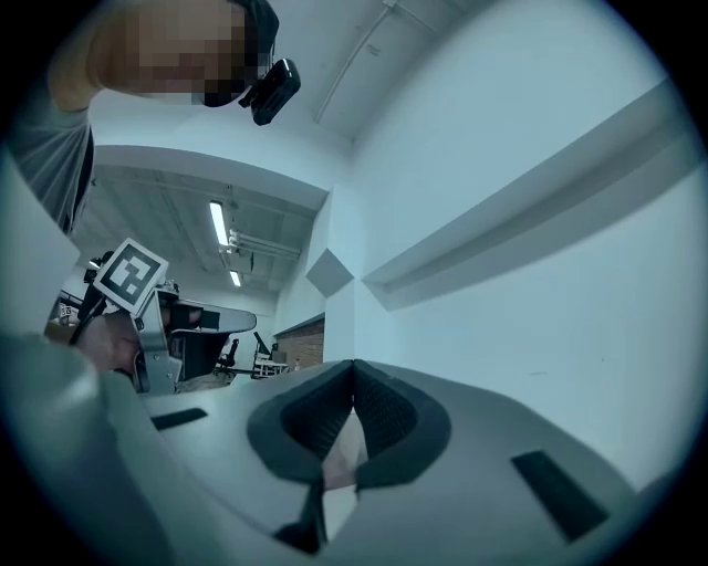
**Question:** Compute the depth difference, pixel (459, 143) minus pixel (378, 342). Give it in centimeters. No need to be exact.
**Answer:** about -34 centimeters

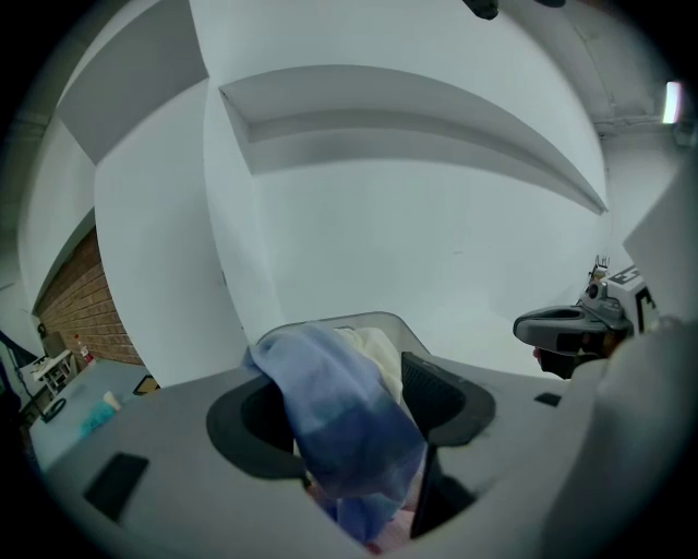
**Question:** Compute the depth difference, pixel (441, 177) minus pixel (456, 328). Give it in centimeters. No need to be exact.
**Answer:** about -15 centimeters

